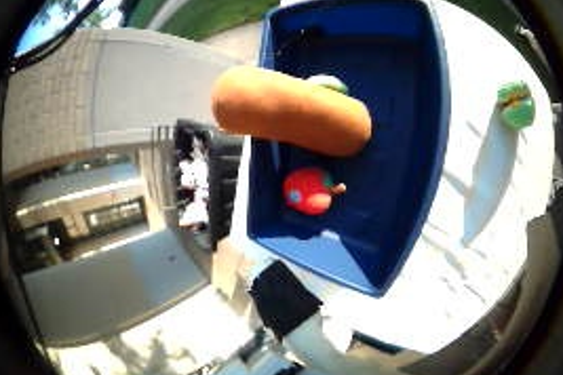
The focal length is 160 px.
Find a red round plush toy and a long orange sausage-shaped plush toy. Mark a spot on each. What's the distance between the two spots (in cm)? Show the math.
Red round plush toy: pixel (308, 190), depth ~ 22.4 cm
Long orange sausage-shaped plush toy: pixel (294, 110), depth ~ 14.9 cm
Offset across the image ~ 8.9 cm
Depth offset = 22.4 - 14.9 = 7.5 cm
Distance = sqrt(offset across the image**2 + depth offset**2) = sqrt(8.9**2 + 7.5**2) = 11.6 cm
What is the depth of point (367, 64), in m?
0.199
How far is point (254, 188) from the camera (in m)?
0.256
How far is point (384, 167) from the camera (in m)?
0.216
